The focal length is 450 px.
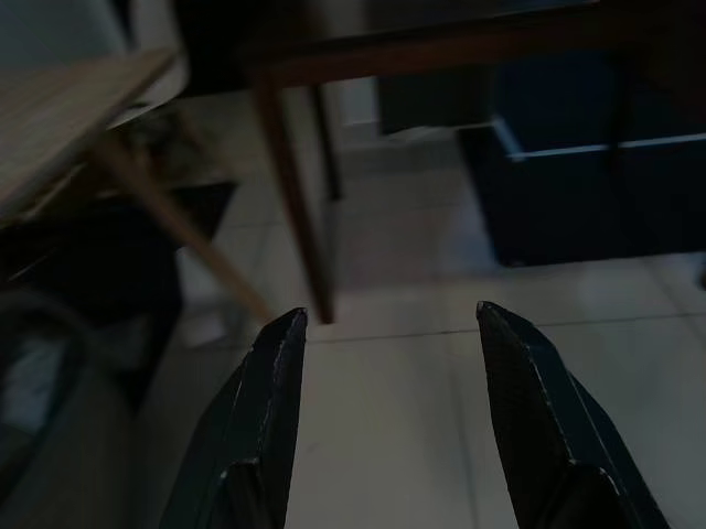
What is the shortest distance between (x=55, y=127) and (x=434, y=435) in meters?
0.809

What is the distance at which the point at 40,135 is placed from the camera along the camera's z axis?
54.8 cm

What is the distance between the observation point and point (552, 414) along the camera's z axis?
0.242 feet

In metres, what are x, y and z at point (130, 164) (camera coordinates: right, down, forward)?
(-0.361, -0.157, 0.705)

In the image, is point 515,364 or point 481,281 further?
point 481,281

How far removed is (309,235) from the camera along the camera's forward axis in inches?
36.85

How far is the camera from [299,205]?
0.891 m

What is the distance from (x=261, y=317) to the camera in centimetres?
101.6

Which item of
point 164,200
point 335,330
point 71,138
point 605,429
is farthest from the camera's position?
point 335,330

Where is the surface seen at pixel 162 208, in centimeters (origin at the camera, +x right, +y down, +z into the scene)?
(-33.7, -9.4, 76.9)

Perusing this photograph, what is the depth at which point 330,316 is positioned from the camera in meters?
1.101

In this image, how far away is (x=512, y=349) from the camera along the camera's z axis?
0.278 ft

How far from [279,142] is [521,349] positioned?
0.791m

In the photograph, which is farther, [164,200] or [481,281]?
[481,281]

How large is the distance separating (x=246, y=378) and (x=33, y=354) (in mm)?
703

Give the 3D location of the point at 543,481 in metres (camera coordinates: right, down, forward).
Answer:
(0.032, 0.037, 0.075)

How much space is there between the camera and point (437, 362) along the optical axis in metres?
0.990

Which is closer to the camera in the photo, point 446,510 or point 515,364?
point 515,364

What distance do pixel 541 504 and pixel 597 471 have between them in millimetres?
17

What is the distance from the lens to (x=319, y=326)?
112.1cm

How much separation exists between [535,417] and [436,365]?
0.938 metres

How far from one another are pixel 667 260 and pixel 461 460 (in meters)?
0.735

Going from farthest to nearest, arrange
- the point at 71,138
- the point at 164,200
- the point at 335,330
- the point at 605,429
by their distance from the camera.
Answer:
1. the point at 335,330
2. the point at 164,200
3. the point at 71,138
4. the point at 605,429
